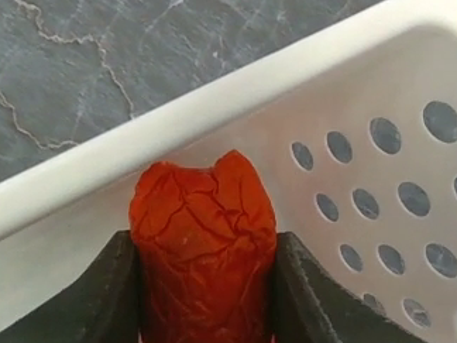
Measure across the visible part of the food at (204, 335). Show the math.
Physical size ≈ 2.6 cm
Edges: (145, 341), (268, 329)
Size in the image = √((268 − 145)² + (341 − 329)²) = 124 px
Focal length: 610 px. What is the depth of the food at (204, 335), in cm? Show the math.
Distance from the camera = focal length × physical size ÷ size in the image = 610 × 2.6 ÷ 124 = 12.8 cm
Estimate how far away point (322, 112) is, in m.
0.135
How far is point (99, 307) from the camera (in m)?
0.095
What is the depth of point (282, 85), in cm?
9.0
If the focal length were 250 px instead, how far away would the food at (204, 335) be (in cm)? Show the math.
Distance from the camera = focal length × physical size ÷ size in the image = 250 × 2.6 ÷ 124 = 5.2 cm
